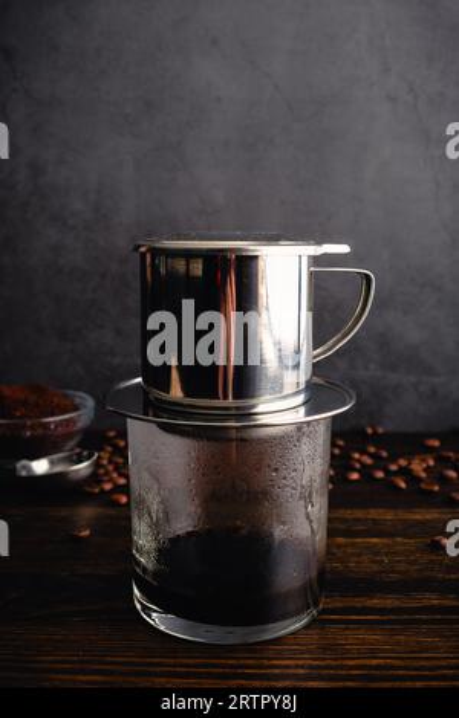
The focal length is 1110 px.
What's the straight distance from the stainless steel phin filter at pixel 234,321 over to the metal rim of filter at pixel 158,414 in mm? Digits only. 46
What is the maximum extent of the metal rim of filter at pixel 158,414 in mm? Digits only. 96
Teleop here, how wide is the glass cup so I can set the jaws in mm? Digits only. 77
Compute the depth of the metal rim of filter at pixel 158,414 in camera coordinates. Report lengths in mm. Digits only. 420
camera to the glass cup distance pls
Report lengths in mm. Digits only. 442
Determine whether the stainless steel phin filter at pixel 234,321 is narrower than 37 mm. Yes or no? No.
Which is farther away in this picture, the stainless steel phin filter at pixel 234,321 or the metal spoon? metal spoon
